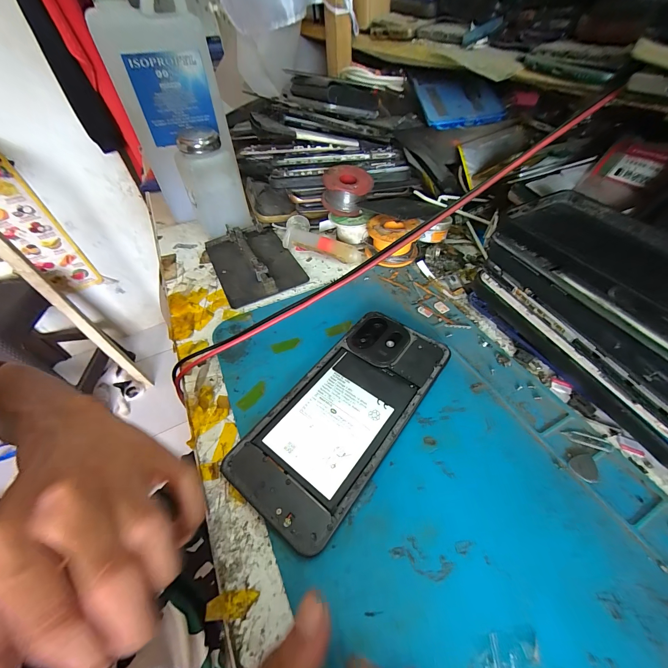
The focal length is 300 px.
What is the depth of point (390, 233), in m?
0.286
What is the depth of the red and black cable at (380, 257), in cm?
21.2
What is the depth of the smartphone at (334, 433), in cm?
20.2
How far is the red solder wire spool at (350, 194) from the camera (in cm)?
32.2
